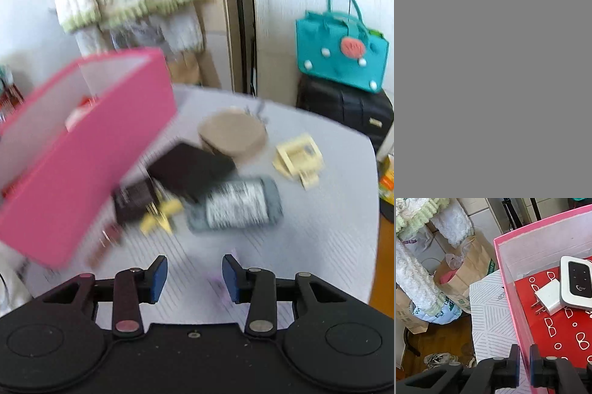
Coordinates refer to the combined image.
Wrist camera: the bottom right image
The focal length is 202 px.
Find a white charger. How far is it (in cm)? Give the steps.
Location: (549, 297)
Edges: (540, 288), (557, 311)
Size in the image = √((557 - 540)² + (311 - 288)²) = 29 px
Real size ≈ 4.3 cm
Distance = focal length × real size / size in the image = 202 × 4.3 / 29 = 30.0 cm
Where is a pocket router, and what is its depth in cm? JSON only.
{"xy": [579, 281], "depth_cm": 28.6}
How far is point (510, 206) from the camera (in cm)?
112.4
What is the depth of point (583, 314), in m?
0.272
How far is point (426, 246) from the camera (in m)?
1.062
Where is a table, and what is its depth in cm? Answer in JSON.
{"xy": [488, 324], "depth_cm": 32.3}
